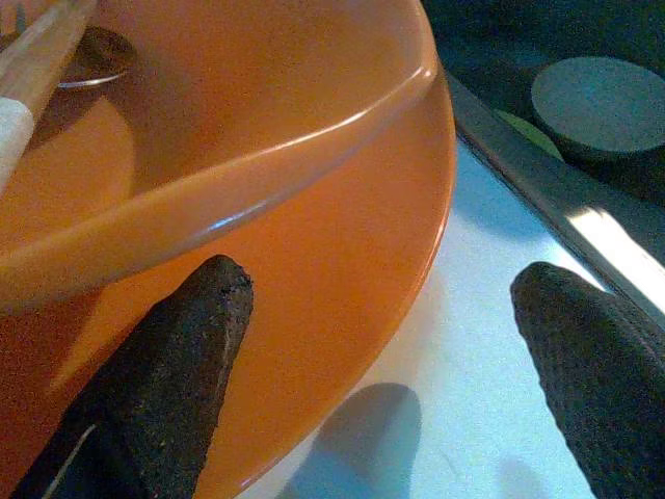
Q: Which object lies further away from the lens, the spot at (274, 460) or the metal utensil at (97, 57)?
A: metal utensil at (97, 57)
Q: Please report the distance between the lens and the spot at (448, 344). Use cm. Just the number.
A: 12.6
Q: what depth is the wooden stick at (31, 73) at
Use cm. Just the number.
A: 10.6
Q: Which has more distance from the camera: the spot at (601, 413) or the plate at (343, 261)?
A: plate at (343, 261)
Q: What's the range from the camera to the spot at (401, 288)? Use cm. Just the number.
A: 10.7
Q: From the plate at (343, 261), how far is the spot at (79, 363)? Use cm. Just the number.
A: 6.7
